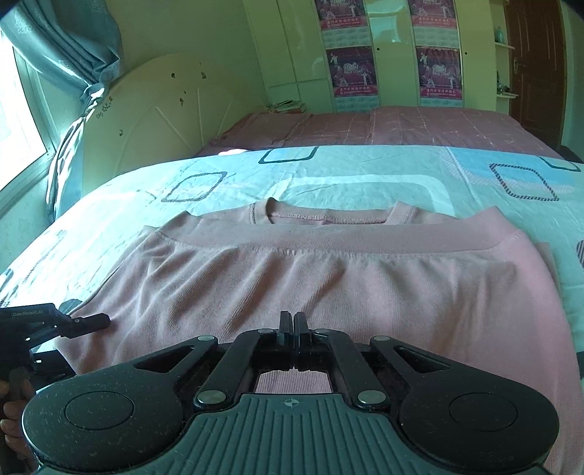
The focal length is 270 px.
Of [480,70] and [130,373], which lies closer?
[130,373]

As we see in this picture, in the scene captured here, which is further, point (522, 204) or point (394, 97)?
point (394, 97)

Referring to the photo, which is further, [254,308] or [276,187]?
[276,187]

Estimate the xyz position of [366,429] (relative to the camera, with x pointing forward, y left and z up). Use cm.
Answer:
(4.6, -1.5, -3.6)

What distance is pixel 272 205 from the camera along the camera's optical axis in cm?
35.6

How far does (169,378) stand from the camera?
0.199 ft

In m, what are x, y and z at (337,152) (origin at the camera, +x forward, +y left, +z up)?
(0.462, -0.080, 0.180)

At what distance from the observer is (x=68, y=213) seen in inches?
21.64

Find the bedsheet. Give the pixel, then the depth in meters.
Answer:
(365, 175), 0.380 meters

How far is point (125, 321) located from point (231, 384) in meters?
0.25

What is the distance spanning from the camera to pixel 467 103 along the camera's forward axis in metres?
1.70

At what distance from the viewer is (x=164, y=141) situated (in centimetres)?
114.9

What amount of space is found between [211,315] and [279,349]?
0.13m

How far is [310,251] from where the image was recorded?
0.893ft

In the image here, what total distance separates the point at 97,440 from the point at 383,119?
5.235 feet

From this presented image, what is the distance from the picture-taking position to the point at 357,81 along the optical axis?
75.15 inches

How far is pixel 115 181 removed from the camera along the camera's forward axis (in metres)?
0.64

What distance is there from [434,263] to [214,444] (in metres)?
0.24
